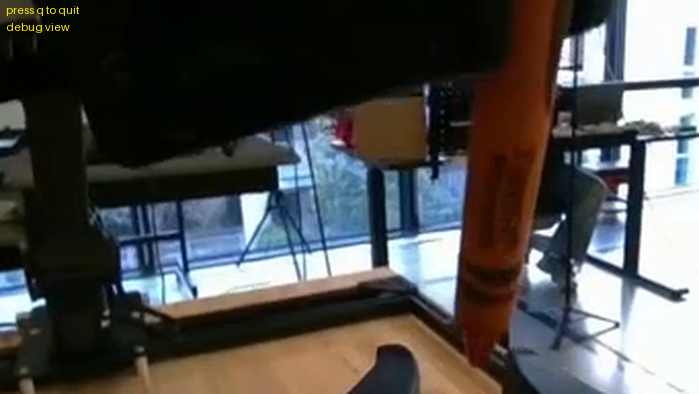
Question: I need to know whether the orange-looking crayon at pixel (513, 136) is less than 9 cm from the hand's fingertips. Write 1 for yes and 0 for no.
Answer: 1

